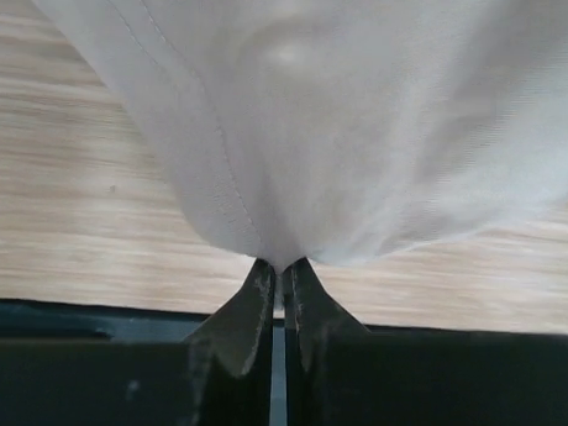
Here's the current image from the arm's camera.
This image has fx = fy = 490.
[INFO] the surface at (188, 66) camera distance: 129 mm
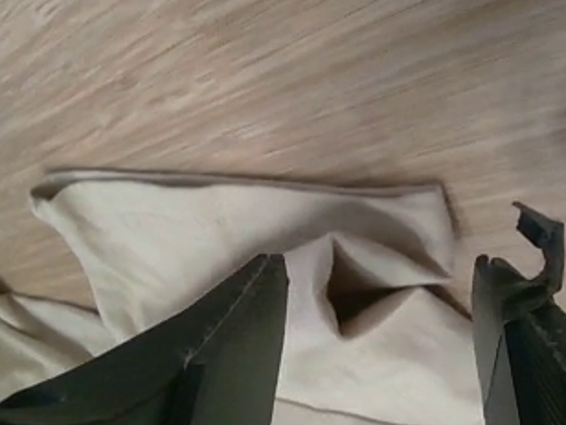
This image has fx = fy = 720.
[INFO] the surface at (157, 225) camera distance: 265 mm
